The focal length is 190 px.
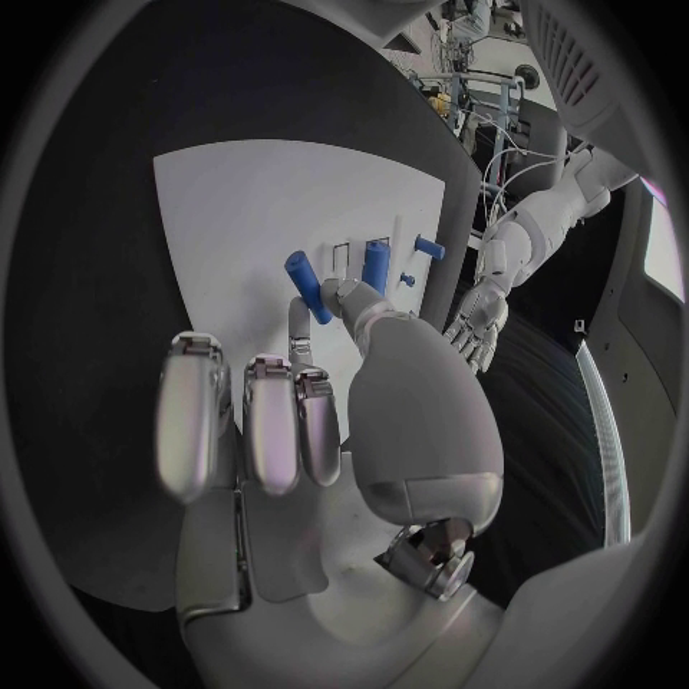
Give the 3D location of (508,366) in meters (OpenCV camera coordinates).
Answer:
(1.394, 0.152, 1.228)

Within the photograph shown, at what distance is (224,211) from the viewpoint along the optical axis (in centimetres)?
9.4

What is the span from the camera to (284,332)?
16.7cm

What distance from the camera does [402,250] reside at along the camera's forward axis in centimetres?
24.4

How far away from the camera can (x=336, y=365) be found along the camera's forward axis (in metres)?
0.24

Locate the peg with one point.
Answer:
(305, 284)

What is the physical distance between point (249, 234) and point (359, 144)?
11.9 centimetres

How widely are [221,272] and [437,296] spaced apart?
0.49 metres

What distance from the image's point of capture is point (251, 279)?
12.5cm

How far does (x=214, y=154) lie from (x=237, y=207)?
0.100 ft

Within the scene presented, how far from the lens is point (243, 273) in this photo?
0.391 feet

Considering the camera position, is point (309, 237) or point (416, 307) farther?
point (416, 307)

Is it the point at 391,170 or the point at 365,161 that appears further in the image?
the point at 391,170

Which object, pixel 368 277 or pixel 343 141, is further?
pixel 368 277

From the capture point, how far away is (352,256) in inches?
6.73

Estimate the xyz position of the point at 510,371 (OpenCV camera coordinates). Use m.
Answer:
(1.387, 0.178, 1.204)

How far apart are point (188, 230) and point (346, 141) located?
0.438ft

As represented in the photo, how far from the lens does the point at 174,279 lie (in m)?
0.09
